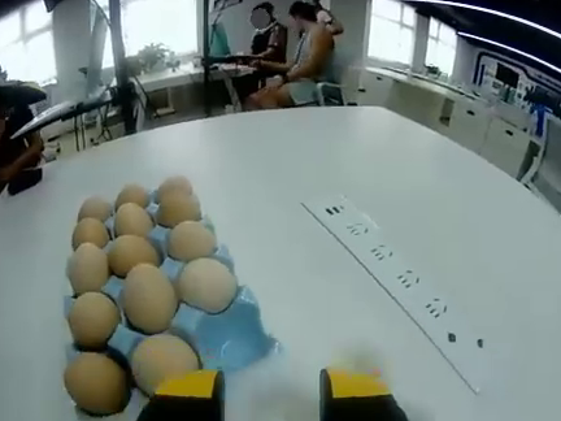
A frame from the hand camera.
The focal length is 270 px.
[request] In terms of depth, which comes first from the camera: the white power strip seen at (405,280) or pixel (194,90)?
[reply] That would be the white power strip seen at (405,280).
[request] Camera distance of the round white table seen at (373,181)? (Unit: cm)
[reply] Roughly 41.1cm.
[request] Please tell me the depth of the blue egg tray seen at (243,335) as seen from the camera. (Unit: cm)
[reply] It's about 16.0cm away.
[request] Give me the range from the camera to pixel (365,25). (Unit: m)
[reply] About 3.594m from the camera.
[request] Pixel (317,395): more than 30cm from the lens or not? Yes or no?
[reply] No.
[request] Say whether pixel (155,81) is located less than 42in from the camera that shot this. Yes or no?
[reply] No.
